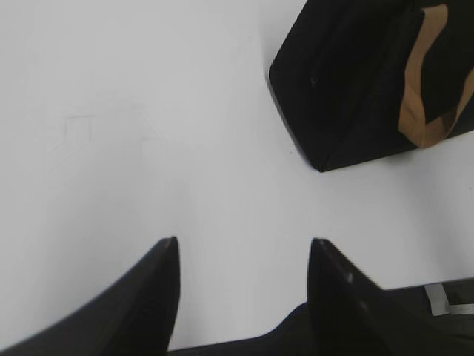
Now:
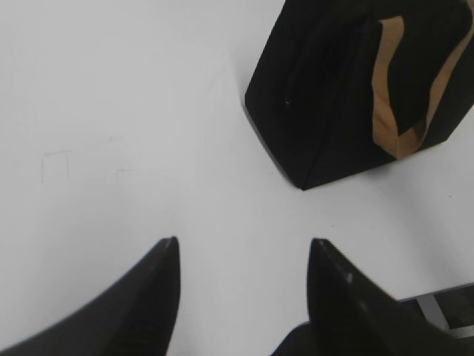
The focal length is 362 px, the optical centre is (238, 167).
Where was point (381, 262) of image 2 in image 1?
[391, 249]
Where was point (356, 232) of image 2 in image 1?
[370, 218]
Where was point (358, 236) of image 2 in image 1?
[371, 223]
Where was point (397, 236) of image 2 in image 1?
[410, 225]
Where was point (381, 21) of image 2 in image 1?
[424, 10]
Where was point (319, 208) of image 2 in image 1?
[335, 191]
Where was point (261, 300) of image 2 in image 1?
[269, 278]
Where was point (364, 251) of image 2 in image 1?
[376, 237]
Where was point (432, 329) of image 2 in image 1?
on the gripper
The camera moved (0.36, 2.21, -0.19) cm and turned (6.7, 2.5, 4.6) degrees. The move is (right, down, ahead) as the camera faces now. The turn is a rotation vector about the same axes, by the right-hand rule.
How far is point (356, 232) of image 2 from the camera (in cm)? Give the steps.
Match in image 1: (370, 218)
Lens distortion: small
With the camera's turn undone = (370, 218) rotated by (-6.7, -2.5, -4.6) degrees = (360, 251)
Shift in y = 251 - 232 = 19 px
Pixels from centre = 251 - 167 = 84 px
Depth = (focal length × move down - pixels from centre × move ahead) / shift = (362 × 2.21 - 84 × (-0.19)) / 19 = (800.02 - (-15.96)) / 19 = 815.98 / 19 = 42.9 cm
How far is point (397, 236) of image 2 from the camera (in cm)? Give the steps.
Match in image 1: (410, 225)
Lens distortion: small
With the camera's turn undone = (410, 225) rotated by (-6.7, -2.5, -4.6) degrees = (401, 254)
Shift in y = 254 - 236 = 18 px
Pixels from centre = 254 - 167 = 87 px
Depth = (focal length × move down - pixels from centre × move ahead) / shift = (362 × 2.21 - 87 × (-0.19)) / 18 = (800.02 - (-16.53)) / 18 = 816.55 / 18 = 45.4 cm
